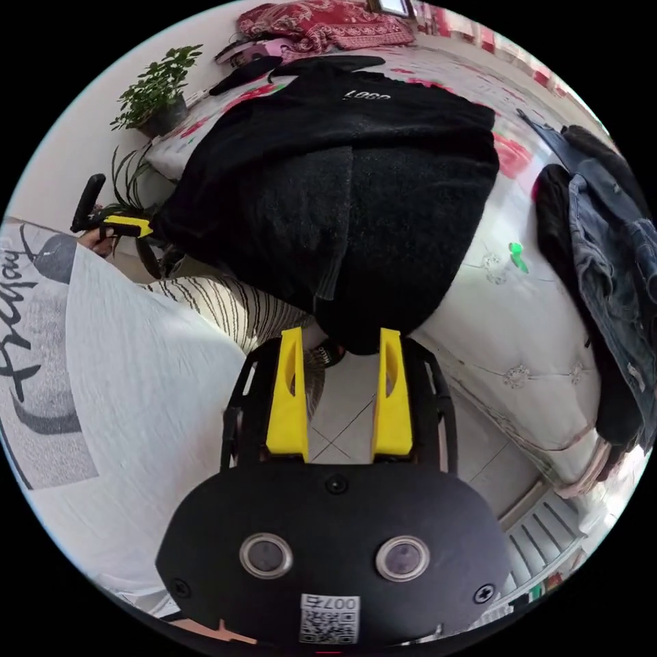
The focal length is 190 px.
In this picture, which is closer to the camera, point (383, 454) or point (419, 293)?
point (383, 454)

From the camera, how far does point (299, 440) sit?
6.2 cm

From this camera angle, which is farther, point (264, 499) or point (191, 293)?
point (191, 293)

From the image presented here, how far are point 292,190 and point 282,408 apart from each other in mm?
213

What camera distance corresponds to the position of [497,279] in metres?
0.117

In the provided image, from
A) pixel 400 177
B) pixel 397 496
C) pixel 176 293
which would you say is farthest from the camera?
pixel 176 293

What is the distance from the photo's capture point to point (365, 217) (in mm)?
162

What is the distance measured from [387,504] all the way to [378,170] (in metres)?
0.246

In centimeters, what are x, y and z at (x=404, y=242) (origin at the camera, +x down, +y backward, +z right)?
(-8.3, -15.1, 6.6)

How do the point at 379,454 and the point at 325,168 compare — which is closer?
the point at 379,454

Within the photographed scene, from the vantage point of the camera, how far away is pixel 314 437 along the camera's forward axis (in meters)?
0.882

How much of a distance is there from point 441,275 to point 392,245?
0.051 m

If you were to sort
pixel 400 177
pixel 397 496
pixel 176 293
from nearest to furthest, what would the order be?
pixel 397 496, pixel 400 177, pixel 176 293

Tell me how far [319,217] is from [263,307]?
25.5cm

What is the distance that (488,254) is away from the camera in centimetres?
12.0

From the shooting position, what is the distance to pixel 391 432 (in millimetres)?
62

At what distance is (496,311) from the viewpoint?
11.7 cm

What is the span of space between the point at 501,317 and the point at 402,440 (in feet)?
0.439

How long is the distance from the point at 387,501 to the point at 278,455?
0.127 ft

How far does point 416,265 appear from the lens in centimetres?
15.1

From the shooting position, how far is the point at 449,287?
0.456 ft

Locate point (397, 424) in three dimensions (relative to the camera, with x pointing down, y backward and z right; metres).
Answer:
(0.033, -0.065, 0.026)

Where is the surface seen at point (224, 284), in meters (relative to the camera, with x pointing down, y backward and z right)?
(-0.096, -0.319, -0.194)
